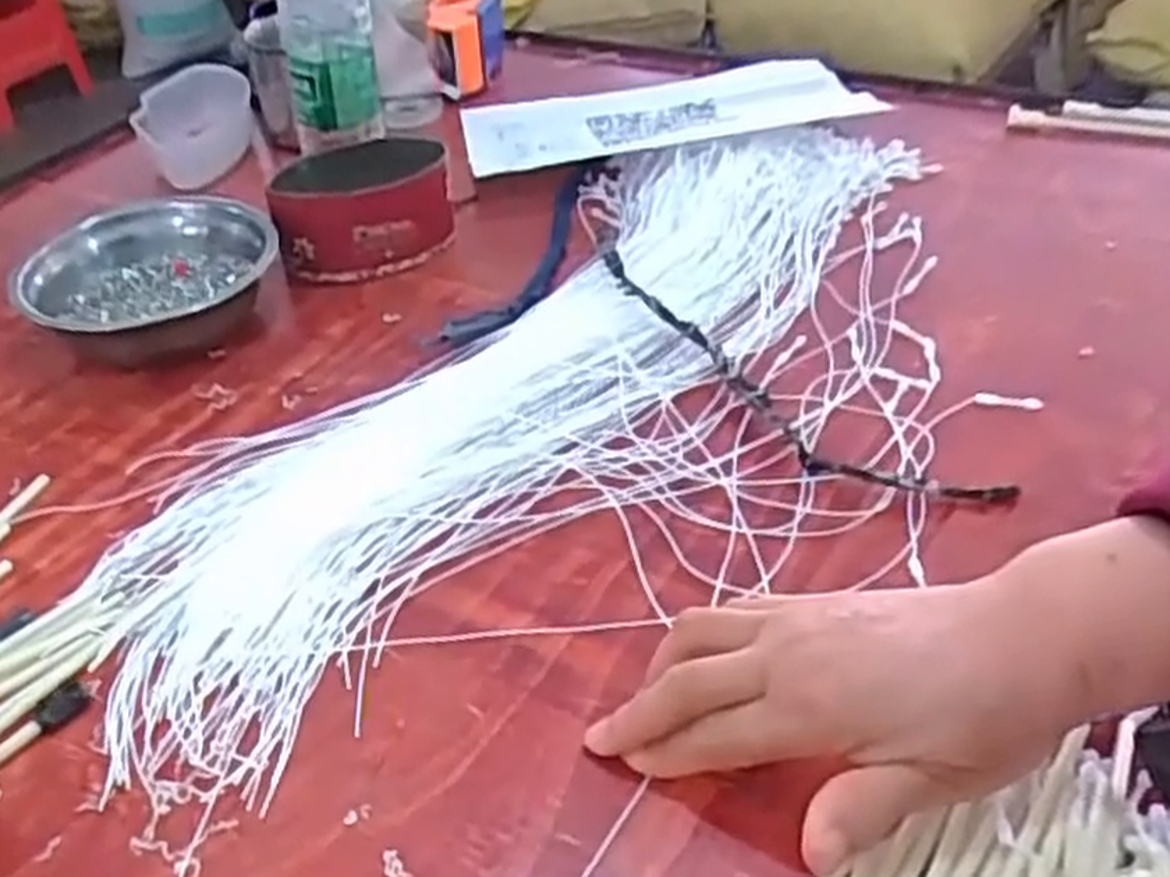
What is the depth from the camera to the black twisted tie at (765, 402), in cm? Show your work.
Edge pixels: (601, 256), (1015, 501)
Physical size across the line of sight: about 25.3 cm
Apparent size = sqrt((1015 - 601)^2 + (501 - 256)^2) = 481 px
Focal length: about 1100 px
Distance = focal length * physical size / apparent size = 1100 * 25.3 / 481 = 57.9 cm
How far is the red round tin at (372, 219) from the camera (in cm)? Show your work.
Edge pixels: (275, 226), (449, 188)
Physical size across the line of sight: about 12.0 cm
Apparent size = sqrt((449 - 275)^2 + (226 - 188)^2) = 178 px
Distance = focal length * physical size / apparent size = 1100 * 12.0 / 178 = 74.2 cm
